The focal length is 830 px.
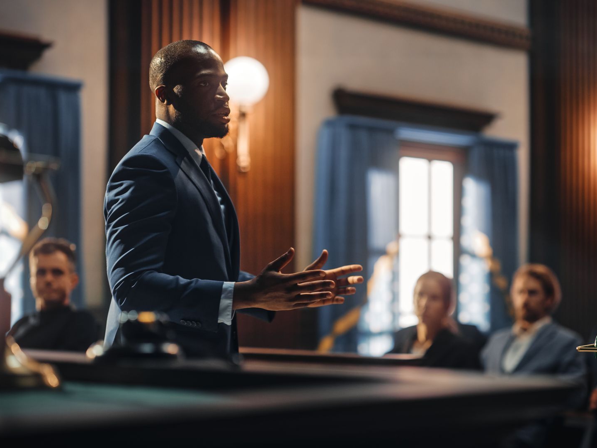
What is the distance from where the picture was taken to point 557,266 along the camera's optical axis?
6.88 m

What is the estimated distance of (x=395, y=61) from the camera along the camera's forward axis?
20.4 feet

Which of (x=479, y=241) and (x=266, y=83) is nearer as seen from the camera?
(x=266, y=83)

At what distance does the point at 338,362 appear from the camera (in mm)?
1981

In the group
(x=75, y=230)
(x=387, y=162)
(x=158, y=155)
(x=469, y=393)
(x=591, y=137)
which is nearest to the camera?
(x=469, y=393)

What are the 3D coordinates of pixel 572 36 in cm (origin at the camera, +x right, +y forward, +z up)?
(234, 698, 160)

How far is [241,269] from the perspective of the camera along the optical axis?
5020 millimetres

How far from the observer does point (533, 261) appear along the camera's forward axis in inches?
267

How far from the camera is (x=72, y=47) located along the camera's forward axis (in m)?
4.81

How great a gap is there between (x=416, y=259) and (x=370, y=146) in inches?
40.5

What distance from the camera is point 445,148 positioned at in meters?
6.54

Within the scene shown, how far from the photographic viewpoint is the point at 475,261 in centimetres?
643

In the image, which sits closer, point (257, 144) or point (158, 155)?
point (158, 155)

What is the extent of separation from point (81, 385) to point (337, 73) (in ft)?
16.2

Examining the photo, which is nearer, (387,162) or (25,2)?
(25,2)

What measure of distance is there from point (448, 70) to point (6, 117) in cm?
347

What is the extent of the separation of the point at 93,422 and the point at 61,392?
374 mm

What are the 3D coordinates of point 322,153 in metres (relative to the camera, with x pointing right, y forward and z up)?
(0.16, 5.70, 0.49)

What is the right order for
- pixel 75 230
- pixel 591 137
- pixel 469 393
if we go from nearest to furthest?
pixel 469 393, pixel 75 230, pixel 591 137

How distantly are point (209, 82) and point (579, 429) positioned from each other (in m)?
2.09

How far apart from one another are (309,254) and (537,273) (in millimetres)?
1930

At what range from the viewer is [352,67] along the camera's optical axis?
19.6 ft

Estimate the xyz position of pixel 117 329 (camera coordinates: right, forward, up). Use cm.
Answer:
(-37, 170, -22)
